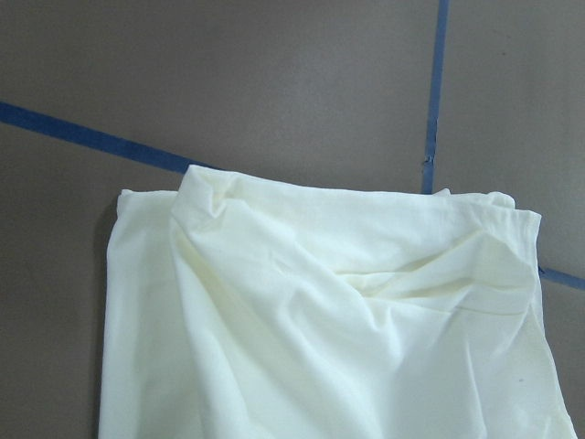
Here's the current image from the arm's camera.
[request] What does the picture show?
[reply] The picture shows a creased white fabric item lying on a dull greyish-brown surface marked with blue lines.
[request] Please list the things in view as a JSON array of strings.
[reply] ["white wrinkled fabric", "blue lines", "greyish-brown surface"]
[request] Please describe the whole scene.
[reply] A white, wrinkled piece of fabric lies on a flat, greyish-brown surface, with several folds and creases across it. Strips of blue tape or blue lines run across the surface around and behind the fabric.
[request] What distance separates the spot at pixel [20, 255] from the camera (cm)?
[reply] The depth is 19.7 cm.
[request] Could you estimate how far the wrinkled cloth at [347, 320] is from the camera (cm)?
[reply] Around 24.5 cm.
